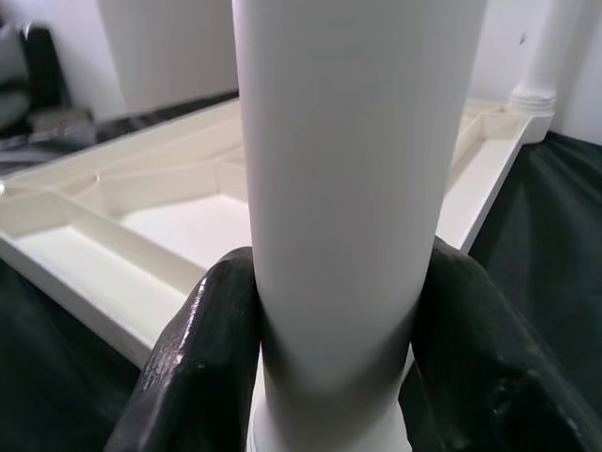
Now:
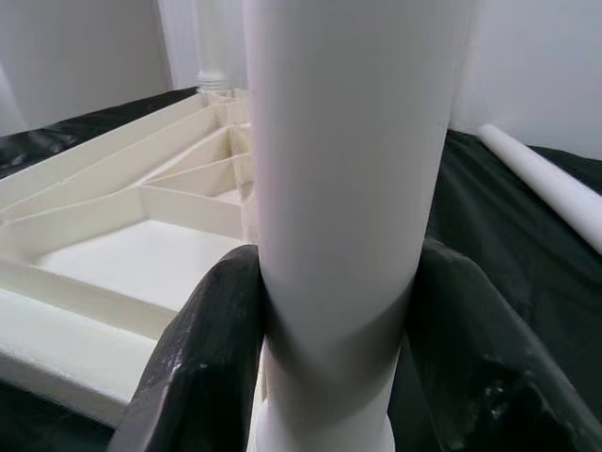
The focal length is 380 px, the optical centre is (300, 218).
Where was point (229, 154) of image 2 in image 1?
hidden
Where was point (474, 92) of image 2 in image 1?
out of view
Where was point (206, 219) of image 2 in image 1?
hidden
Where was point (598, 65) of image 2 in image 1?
out of view
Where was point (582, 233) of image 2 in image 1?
out of view
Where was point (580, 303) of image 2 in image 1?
out of view
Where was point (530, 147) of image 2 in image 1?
out of view
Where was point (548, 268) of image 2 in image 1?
out of view
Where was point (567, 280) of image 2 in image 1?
out of view
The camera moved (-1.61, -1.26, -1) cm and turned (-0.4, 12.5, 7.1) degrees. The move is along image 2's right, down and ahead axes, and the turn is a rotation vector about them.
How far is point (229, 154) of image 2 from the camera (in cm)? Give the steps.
Match in image 1: hidden, so can't triangulate
Depth: about 46.4 cm
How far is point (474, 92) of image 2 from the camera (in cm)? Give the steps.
Match in image 1: out of view, so can't triangulate
Depth: about 47.8 cm
